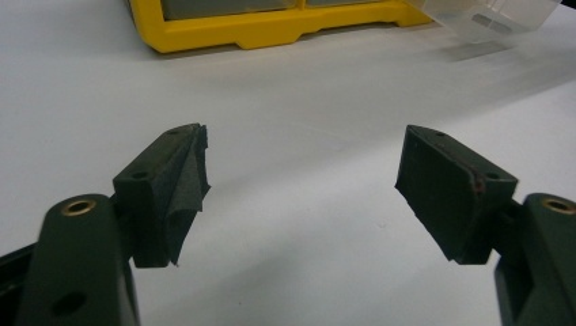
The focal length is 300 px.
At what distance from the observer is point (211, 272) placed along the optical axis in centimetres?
12.1

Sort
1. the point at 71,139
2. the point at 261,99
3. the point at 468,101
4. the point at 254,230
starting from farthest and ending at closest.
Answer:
the point at 468,101 > the point at 261,99 > the point at 71,139 > the point at 254,230

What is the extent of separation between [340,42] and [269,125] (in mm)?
145

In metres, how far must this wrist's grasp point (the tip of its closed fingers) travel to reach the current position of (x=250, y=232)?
0.05

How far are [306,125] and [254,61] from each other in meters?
0.08

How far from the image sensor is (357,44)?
0.28 metres

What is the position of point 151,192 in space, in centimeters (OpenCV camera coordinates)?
(-3.4, 0.7, 7.3)

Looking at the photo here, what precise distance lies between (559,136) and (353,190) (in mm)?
183

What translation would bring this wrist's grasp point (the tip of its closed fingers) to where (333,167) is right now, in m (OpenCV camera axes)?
(0.021, 0.007, 0.062)

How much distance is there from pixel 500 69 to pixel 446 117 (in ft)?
0.42

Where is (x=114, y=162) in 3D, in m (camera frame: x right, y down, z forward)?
(-0.090, -0.001, 0.152)

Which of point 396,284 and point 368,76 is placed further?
point 368,76

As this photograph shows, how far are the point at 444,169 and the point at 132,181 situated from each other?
0.270ft

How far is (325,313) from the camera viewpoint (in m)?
0.12

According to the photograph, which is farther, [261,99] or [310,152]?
[261,99]

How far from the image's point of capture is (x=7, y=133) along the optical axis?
156mm

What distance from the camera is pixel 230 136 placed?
176mm

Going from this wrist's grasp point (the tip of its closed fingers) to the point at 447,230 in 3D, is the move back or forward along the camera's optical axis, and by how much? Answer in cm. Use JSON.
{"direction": "back", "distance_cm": 2.6}

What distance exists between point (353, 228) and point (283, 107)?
0.320 ft

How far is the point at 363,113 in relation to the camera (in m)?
0.21

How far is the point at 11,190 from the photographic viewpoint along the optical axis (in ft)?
0.44

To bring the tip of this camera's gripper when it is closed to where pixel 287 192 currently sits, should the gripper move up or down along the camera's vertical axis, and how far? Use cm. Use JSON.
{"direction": "down", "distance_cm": 2.0}

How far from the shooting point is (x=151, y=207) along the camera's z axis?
2.95 inches

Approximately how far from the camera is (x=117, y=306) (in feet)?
0.16

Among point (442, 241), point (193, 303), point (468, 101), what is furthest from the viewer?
point (468, 101)

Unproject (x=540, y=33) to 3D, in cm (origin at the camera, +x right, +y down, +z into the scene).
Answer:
(32.1, -16.6, 37.3)

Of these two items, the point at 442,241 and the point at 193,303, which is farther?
the point at 193,303
